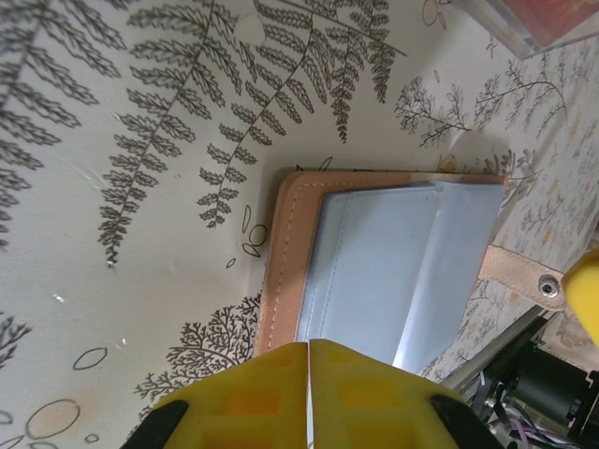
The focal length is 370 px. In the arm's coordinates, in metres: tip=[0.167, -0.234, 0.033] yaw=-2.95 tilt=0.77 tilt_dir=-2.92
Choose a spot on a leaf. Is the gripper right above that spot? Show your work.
Leaf: pixel (51, 109)
Where the gripper would land: (275, 332)
Gap right in the picture ≈ -0.038 m
Gap up in the picture ≈ 0.063 m
Picture right, in the arm's axes = (cos(yaw), sin(yaw)) = (cos(-2.95), sin(-2.95)) = (-0.982, -0.190)
Picture up, in the arm's axes = (-sin(yaw), cos(yaw)) = (0.190, -0.982)
Move = gap right × picture right + gap up × picture up = -0.038 × (-0.982, -0.190) + 0.063 × (0.190, -0.982) = (0.049, -0.055) m
Goal = tip + move = (0.167, -0.234) + (0.049, -0.055) = (0.216, -0.289) m
Length of the move = √(0.049² + (-0.055)²) = 0.074 m
Lined up (within 0.02 m)? 0.074 ≥ 0.02, so no
